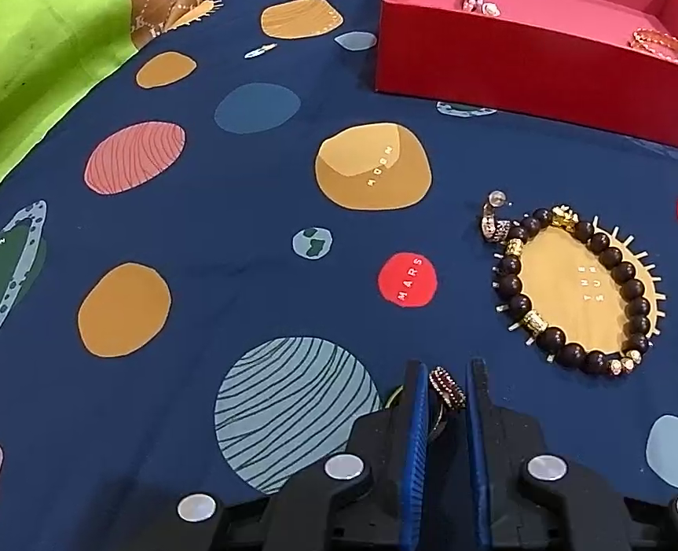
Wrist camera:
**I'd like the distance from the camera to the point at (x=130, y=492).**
About 11.7 cm

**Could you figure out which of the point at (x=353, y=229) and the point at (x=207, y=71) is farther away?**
The point at (x=207, y=71)

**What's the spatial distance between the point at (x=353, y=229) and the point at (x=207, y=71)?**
About 14.3 cm

